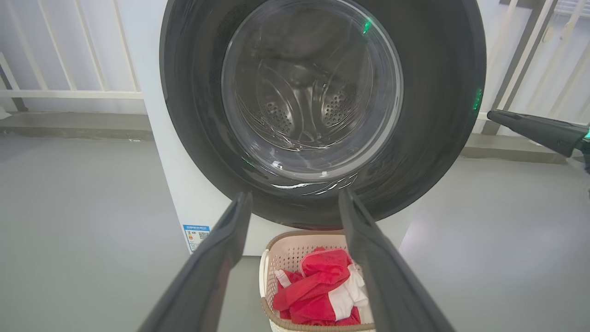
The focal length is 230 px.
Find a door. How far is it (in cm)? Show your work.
Location: (438, 91)
Endpoints: (168, 114), (478, 114)
Span in the image = 478 − 168 = 310 px
Physical span ≈ 47.5 cm
Distance = focal length × physical span ÷ span in the image = 230 × 47.5 ÷ 310 = 35.2 cm
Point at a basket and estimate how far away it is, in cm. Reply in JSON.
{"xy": [286, 249], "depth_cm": 54.2}
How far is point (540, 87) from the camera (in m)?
1.218
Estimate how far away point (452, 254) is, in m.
0.655
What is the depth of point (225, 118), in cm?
41.2
